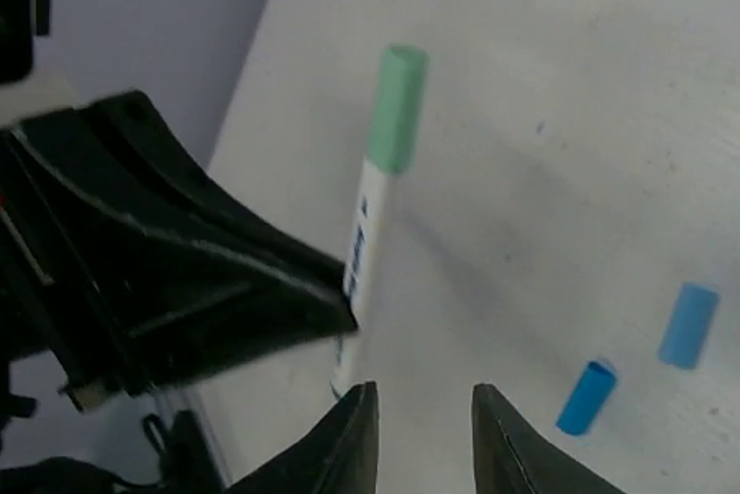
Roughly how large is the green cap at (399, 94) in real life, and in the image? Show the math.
Real span ≈ 3.1 cm
Endpoints: (386, 173), (407, 47)
Apparent span = sqrt((407 - 386)^2 + (173 - 47)^2) = 128 px
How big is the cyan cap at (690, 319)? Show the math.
Real span ≈ 3.0 cm
Endpoints: (675, 365), (702, 287)
Apparent span = sqrt((702 - 675)^2 + (365 - 287)^2) = 83 px
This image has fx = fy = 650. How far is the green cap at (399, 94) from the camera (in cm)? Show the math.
Depth = focal length * real span / apparent span = 650 * 3.1 / 128 = 15.7 cm
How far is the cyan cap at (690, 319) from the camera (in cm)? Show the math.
Depth = focal length * real span / apparent span = 650 * 3.0 / 83 = 23.5 cm
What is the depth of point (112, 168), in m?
0.208
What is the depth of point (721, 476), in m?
0.225
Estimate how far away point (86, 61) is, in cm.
55.9
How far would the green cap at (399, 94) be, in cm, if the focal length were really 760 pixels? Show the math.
Depth = focal length * real span / apparent span = 760 * 3.1 / 128 = 18.4 cm
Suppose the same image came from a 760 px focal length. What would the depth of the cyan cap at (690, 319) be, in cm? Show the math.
Depth = focal length * real span / apparent span = 760 * 3.0 / 83 = 27.5 cm
